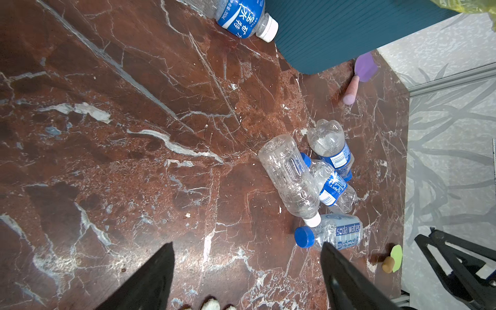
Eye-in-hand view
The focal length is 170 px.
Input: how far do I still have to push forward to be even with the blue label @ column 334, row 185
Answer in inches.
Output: 8.4
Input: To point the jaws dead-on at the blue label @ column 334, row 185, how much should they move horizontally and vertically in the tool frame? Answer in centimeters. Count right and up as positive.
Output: (17.4, -11.4)
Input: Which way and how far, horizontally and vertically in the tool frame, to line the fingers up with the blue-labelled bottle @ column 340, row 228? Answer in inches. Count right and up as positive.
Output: (6.9, -6.7)
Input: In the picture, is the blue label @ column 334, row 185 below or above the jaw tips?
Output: above
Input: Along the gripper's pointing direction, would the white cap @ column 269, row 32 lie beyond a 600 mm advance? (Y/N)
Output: N
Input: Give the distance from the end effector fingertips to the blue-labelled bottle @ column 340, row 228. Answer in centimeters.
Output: 29.6
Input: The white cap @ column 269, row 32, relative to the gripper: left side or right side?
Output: right
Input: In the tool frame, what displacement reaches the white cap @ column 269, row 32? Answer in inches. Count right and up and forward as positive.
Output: (1.6, 4.9, 10.4)
